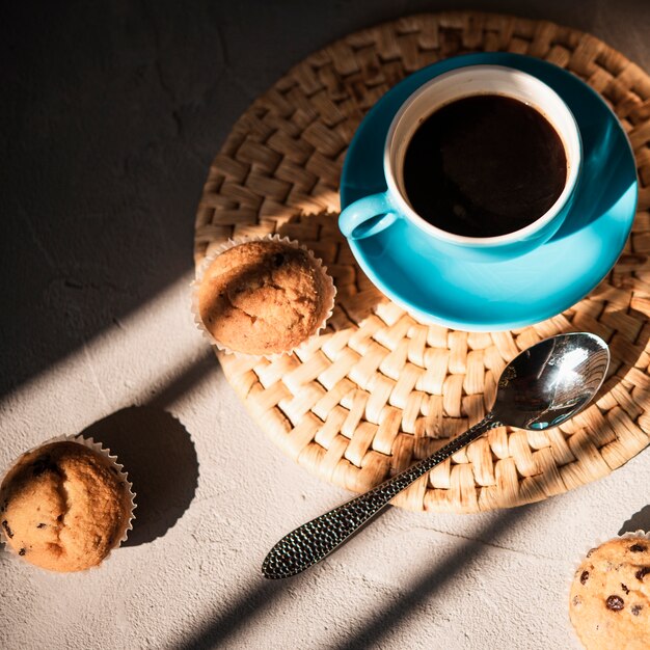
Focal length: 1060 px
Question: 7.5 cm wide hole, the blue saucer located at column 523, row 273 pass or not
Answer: no

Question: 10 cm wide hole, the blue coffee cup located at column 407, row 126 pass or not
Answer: yes

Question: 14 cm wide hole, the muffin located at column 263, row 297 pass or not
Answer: yes

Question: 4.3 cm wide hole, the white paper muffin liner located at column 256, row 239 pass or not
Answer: no

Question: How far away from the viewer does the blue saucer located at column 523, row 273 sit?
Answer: About 45.4 cm from the camera.

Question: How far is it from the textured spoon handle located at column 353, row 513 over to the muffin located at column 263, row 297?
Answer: Around 10.7 cm.

